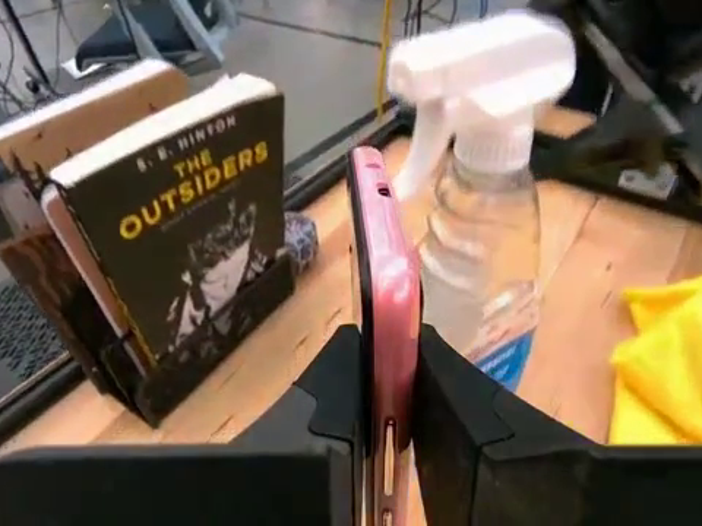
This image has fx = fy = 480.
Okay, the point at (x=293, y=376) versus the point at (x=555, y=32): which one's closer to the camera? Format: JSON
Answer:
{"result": "point at (x=555, y=32)"}
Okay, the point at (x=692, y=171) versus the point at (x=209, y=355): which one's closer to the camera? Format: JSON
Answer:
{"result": "point at (x=692, y=171)"}
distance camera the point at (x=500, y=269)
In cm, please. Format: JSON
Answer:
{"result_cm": 23.0}
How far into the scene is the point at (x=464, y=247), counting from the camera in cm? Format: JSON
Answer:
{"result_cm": 22.5}
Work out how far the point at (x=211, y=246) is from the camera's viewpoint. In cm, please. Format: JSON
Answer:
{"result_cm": 32.6}
